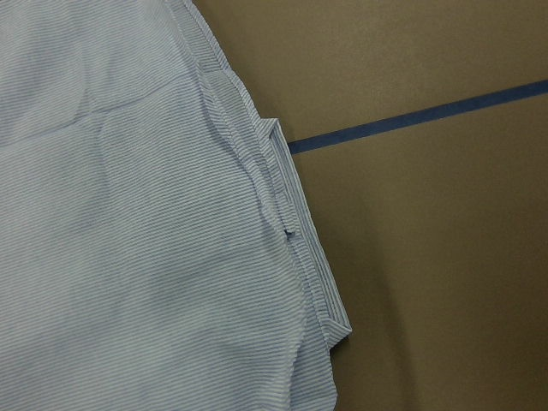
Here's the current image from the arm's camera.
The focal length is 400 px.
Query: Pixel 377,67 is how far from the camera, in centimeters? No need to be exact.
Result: 31 cm
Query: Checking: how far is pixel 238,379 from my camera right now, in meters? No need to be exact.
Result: 0.27 m
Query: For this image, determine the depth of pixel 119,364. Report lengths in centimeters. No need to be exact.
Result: 28 cm
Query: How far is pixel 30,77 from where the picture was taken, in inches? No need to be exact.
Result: 14 in
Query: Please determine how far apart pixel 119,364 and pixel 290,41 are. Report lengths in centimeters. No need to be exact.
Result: 28 cm
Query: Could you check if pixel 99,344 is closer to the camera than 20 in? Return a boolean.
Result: true
